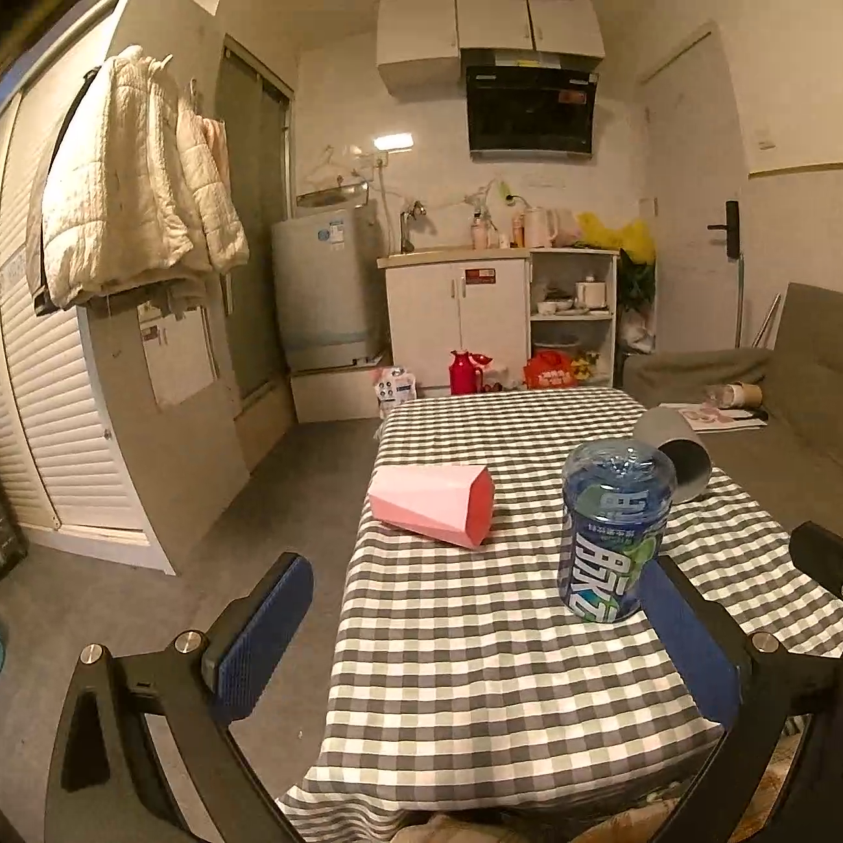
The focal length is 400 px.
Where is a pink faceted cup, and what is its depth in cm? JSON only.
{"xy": [435, 513], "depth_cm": 31.1}
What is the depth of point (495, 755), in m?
0.165
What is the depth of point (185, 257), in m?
0.755
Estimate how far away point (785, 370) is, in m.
0.972
